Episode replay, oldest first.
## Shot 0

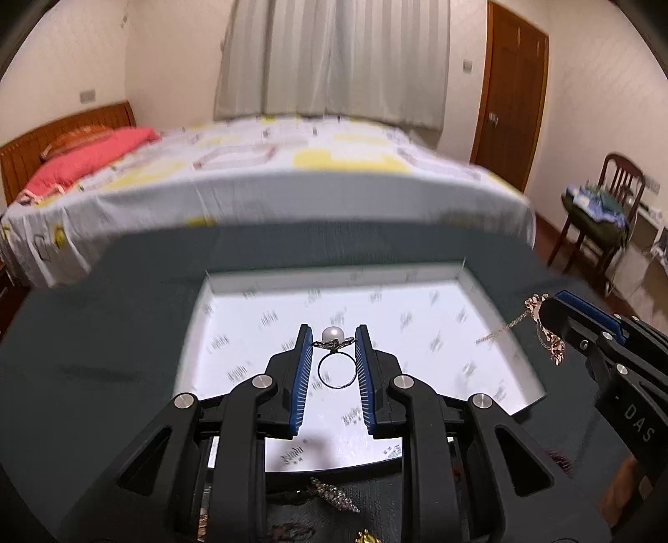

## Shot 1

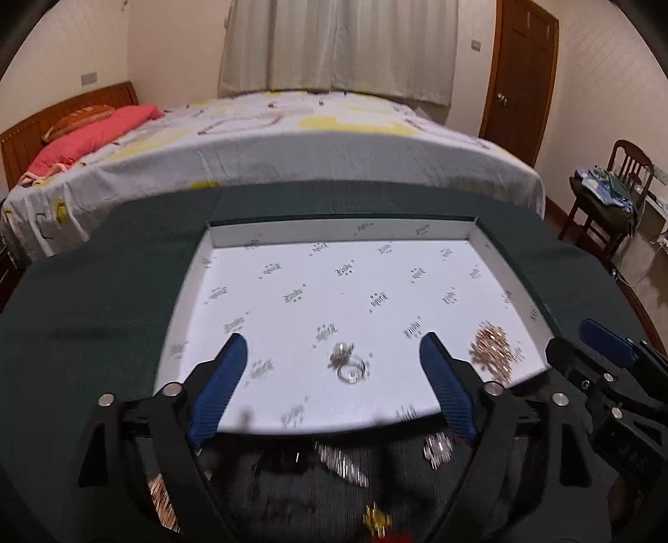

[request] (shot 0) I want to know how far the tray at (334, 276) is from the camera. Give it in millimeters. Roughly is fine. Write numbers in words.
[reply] two hundred ninety-nine millimetres
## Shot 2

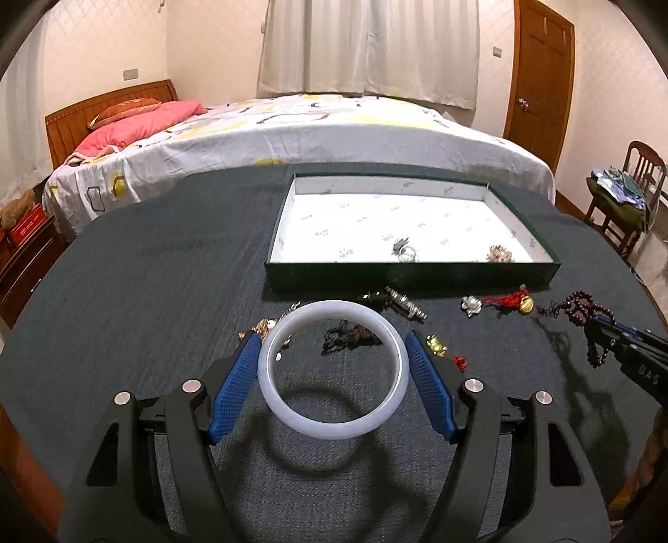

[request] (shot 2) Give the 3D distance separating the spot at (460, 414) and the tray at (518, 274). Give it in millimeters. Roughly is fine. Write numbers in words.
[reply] two hundred twenty-six millimetres
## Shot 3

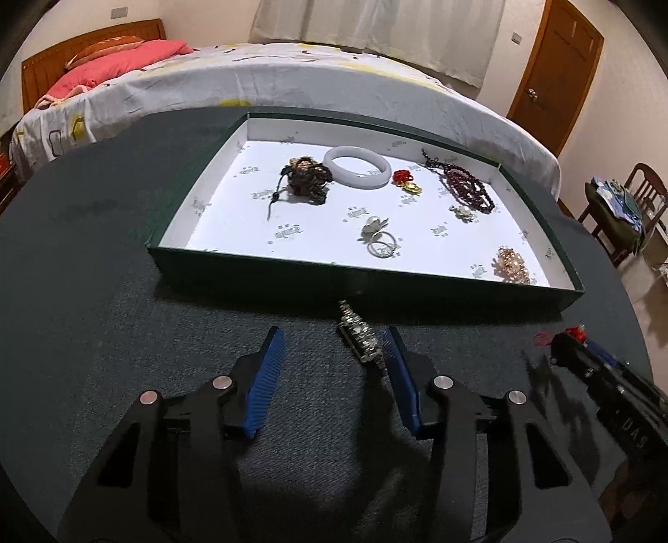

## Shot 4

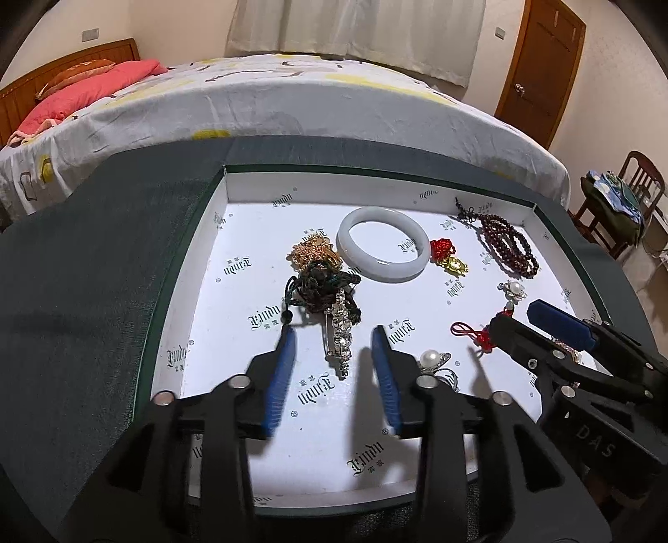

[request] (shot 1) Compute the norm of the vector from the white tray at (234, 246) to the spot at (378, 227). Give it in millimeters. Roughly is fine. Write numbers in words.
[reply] one hundred sixty-five millimetres
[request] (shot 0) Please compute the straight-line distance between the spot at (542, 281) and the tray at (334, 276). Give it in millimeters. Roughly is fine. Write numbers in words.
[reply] three hundred seventy-four millimetres
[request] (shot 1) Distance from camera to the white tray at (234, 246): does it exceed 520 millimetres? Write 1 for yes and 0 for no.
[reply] 0
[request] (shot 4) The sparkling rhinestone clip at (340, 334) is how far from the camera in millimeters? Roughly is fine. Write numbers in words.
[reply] one hundred twenty-seven millimetres
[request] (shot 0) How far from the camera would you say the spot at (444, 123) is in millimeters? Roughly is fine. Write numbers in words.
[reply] one thousand six hundred sixty-two millimetres
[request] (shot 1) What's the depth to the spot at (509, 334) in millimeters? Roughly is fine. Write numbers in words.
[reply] two hundred two millimetres
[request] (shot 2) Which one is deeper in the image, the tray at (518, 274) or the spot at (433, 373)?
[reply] the tray at (518, 274)
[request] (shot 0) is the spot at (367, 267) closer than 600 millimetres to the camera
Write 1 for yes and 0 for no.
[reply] 1
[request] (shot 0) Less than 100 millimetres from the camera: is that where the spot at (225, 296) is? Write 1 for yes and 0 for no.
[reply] 0
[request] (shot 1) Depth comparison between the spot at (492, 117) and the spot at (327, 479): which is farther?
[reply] the spot at (492, 117)
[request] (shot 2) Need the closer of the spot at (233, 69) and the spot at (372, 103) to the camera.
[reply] the spot at (372, 103)
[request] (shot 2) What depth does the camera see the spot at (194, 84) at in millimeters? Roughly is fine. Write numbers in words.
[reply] one thousand four hundred ninety-three millimetres
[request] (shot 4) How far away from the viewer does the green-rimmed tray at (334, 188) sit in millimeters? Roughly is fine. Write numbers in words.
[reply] two hundred three millimetres
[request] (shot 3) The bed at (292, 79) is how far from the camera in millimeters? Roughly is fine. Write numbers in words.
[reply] three hundred ninety-nine millimetres
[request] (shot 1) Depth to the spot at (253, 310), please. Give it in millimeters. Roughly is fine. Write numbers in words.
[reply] two hundred fourteen millimetres
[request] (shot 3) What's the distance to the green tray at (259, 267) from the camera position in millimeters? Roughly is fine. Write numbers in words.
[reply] one hundred eighteen millimetres
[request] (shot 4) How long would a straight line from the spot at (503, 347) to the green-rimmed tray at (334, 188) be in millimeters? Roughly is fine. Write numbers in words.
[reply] one hundred sixty-eight millimetres
